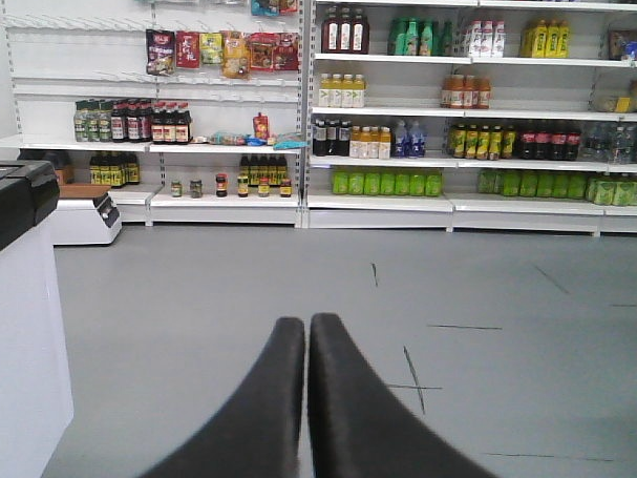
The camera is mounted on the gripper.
Give me the range from the camera to the point at (368, 246).
about 2.86 m

Given the point at (33, 414) and the point at (279, 228), return the one closer to the camera.
the point at (33, 414)

State how much farther from the camera the point at (423, 161) is than the point at (537, 388).
about 1.37 m

Please determine how far apart the point at (33, 414) and the point at (220, 19) are.
about 2.76 m

What is the distance between the point at (537, 388) and the point at (90, 337), measured point to point?
about 1.53 m

i need the depth for the point at (90, 337)
about 1.87 m

So how far away from us is the point at (220, 19) in this picture?
about 3.07 m

